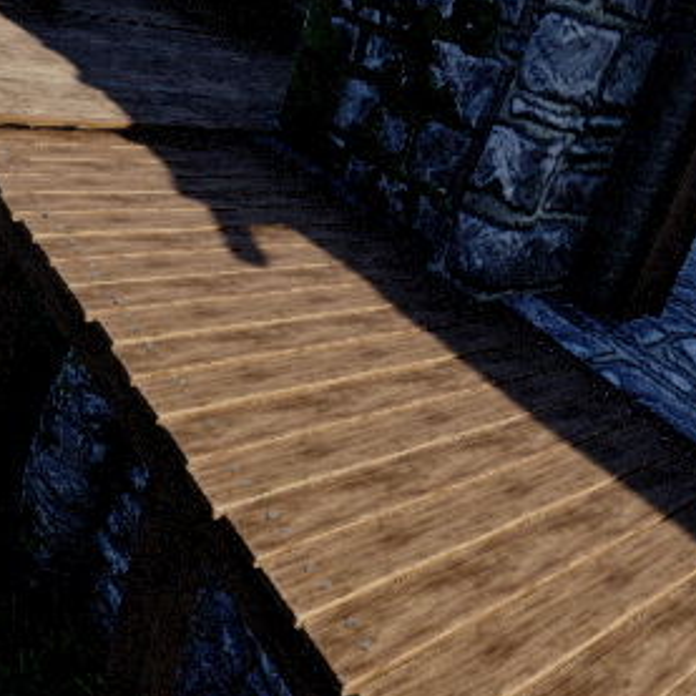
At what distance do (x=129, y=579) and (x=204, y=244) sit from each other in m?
2.20

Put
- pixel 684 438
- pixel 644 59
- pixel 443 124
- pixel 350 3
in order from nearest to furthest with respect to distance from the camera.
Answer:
pixel 684 438, pixel 644 59, pixel 443 124, pixel 350 3

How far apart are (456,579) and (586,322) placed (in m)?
3.07

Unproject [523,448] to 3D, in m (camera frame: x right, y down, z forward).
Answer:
(1.01, 0.54, 4.62)

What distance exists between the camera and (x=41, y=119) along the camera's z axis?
21.7ft

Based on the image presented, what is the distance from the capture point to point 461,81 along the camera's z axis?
6.06m

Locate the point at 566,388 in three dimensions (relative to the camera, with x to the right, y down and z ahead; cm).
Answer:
(146, 24, 533)

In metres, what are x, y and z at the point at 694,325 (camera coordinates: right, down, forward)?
(2.96, -0.21, 6.67)

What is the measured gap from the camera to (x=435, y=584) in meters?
3.61

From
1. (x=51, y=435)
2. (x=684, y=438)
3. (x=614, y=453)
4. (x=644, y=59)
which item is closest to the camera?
(x=614, y=453)

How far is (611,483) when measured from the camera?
461 cm

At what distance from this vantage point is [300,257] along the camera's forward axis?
19.6ft

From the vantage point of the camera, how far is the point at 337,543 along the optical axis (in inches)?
144

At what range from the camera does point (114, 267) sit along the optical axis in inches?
203

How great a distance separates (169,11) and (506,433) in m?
10.3

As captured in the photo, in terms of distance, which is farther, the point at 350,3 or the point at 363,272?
the point at 350,3

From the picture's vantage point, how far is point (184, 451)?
392 centimetres

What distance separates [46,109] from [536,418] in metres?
4.91

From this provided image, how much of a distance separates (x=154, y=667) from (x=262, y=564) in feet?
5.74

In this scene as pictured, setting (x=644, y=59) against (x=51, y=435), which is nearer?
(x=644, y=59)

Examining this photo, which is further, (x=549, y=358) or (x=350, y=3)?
(x=350, y=3)

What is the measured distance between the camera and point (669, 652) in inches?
142

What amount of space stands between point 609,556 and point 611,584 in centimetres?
18
